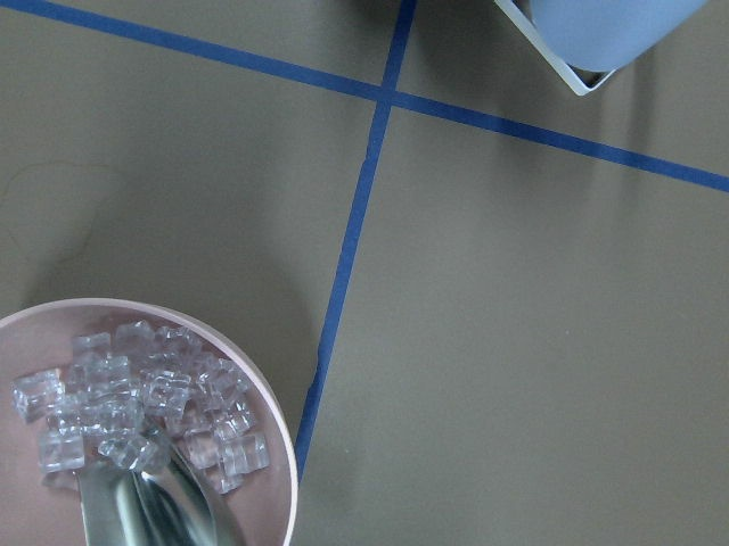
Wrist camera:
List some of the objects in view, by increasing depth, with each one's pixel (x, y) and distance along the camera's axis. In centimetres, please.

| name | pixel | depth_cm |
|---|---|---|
| pink bowl | [35, 338] | 31.2 |
| clear plastic ice cube | [34, 394] | 32.8 |
| clear plastic ice cube | [138, 453] | 32.8 |
| clear plastic ice cube | [101, 375] | 33.2 |
| clear plastic ice cube | [64, 416] | 33.2 |
| clear plastic ice cube | [99, 344] | 33.3 |
| clear plastic ice cube | [57, 451] | 33.3 |
| clear plastic ice cube | [112, 415] | 33.3 |
| clear plastic ice cube | [134, 341] | 33.8 |
| clear plastic ice cube | [165, 393] | 33.9 |
| clear plastic ice cube | [181, 341] | 34.1 |
| clear plastic ice cube | [226, 382] | 34.5 |
| clear plastic ice cube | [246, 454] | 34.6 |
| clear plastic ice cube | [194, 415] | 34.7 |
| clear plastic ice cube | [202, 448] | 34.9 |
| clear plastic ice cube | [215, 474] | 35.1 |
| white plastic holder | [582, 83] | 36.1 |

